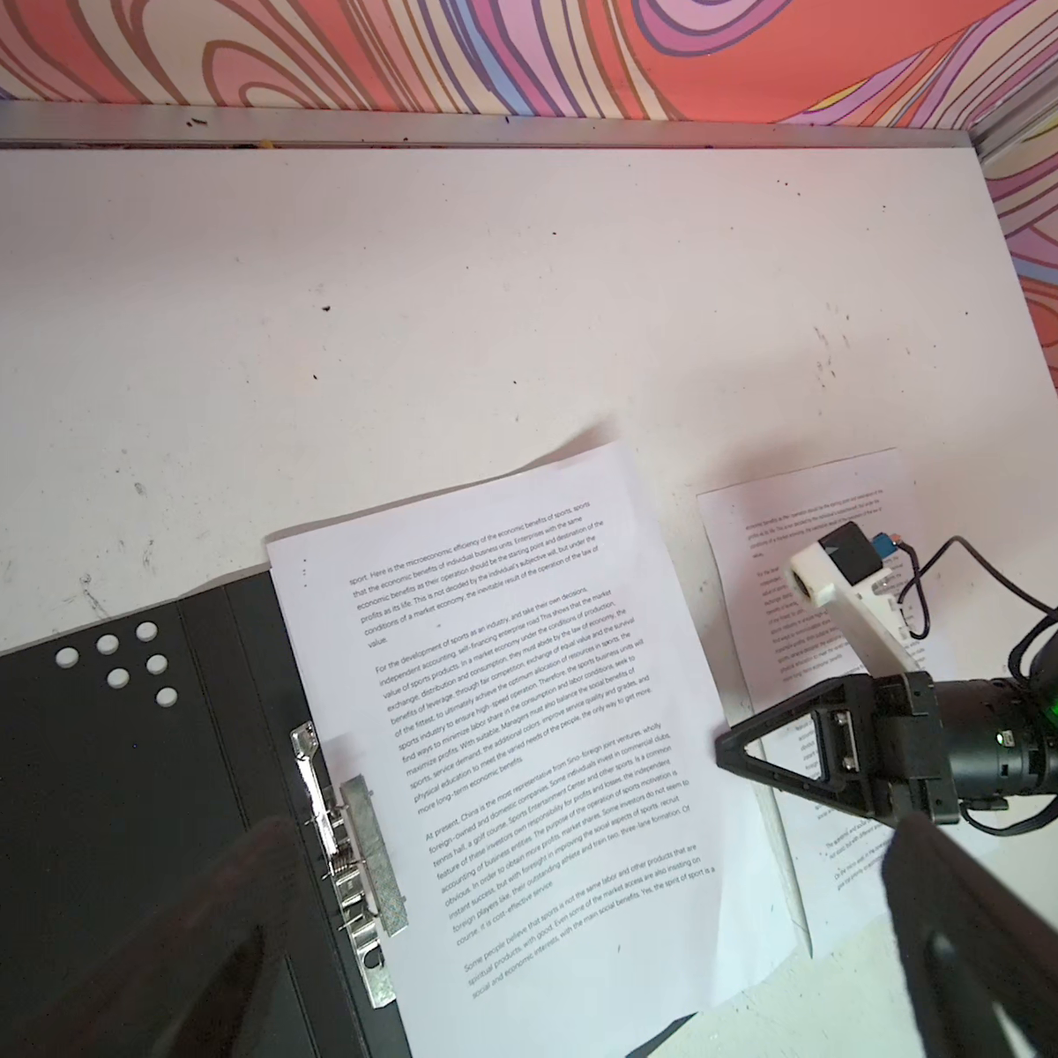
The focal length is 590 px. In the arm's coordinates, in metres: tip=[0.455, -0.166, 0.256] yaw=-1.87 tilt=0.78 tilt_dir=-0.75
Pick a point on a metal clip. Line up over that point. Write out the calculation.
Metal clip: at (344, 817)
Spot straight below the gripper: (392, 727)
Offset right in the picture: about -0.020 m
Offset up in the picture: about -0.038 m
Picture right, in the arm's axes = (cos(yaw), sin(yaw)) = (cos(-1.87), sin(-1.87)) = (-0.295, -0.956)
Picture up, in the arm's axes = (-sin(yaw), cos(yaw)) = (0.956, -0.295)
Move = offset right * picture right + offset up * picture up = -0.020 * (-0.295, -0.956) + (-0.038) * (0.956, -0.295) = (-0.030, 0.030) m
Goal = tip + move = (0.455, -0.166) + (-0.030, 0.030) = (0.425, -0.136) m
Length of the move = sqrt((-0.030)^2 + 0.030^2) = 0.042 m
Already lined up (within 0.02 m)? 0.042 >= 0.02, so no
